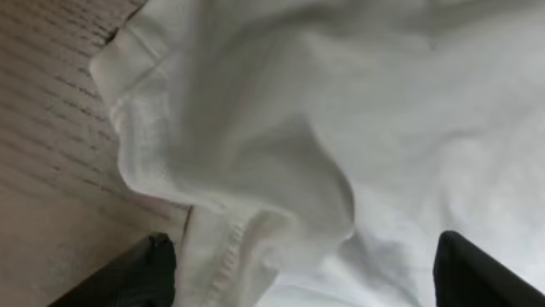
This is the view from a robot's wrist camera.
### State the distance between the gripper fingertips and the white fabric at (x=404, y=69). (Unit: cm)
About 7.9 centimeters.

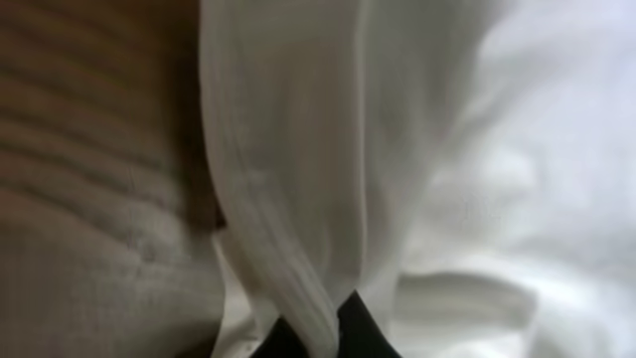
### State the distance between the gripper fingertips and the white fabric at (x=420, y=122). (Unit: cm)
About 7.5 centimeters.

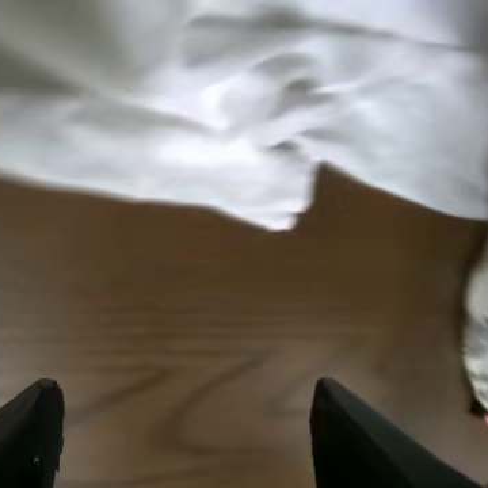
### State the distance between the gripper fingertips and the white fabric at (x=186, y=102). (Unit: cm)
About 18.1 centimeters.

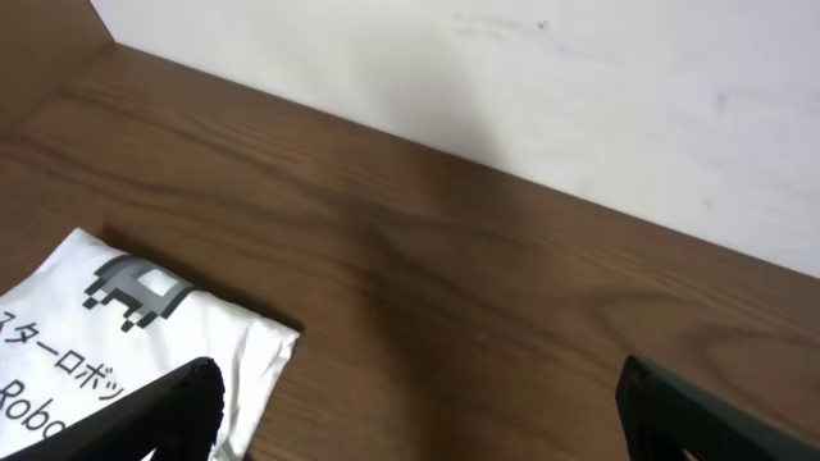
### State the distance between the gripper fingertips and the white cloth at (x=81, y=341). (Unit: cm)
About 29.6 centimeters.

